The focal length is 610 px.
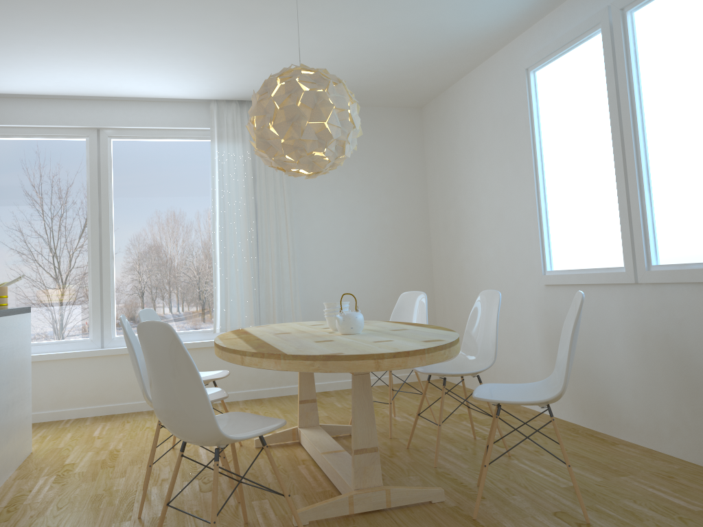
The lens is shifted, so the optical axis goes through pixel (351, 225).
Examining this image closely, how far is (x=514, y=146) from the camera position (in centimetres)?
452

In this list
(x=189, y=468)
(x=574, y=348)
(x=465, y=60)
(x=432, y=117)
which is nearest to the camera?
(x=574, y=348)

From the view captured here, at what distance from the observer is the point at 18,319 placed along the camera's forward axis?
3.77 m

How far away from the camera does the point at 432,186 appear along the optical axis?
19.6 ft

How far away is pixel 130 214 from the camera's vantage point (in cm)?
538

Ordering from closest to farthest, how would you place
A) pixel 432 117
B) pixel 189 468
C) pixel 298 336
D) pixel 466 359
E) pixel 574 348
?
pixel 574 348 < pixel 298 336 < pixel 189 468 < pixel 466 359 < pixel 432 117

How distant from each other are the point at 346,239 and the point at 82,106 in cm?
263

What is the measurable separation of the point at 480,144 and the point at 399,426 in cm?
235

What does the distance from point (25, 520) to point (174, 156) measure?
3404 millimetres

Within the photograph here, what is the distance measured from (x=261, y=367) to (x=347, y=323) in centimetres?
68

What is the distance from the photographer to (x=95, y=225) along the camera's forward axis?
526 centimetres

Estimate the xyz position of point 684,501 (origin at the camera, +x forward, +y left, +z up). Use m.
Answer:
(2.55, -1.40, -1.16)

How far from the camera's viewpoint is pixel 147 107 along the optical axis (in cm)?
543

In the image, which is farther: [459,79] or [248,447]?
[459,79]

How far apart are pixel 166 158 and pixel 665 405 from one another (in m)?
4.35

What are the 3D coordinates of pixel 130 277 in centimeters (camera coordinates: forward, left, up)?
(533, 194, -46)

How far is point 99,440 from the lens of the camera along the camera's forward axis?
4.21m

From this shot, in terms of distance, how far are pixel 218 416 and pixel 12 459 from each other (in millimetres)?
1843

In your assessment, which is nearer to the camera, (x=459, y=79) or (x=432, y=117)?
(x=459, y=79)

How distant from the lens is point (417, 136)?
613cm

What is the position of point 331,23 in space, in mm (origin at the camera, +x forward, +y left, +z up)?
(4028, 130, 1336)

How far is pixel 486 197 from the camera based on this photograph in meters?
4.95

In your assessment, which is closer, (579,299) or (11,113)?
(579,299)
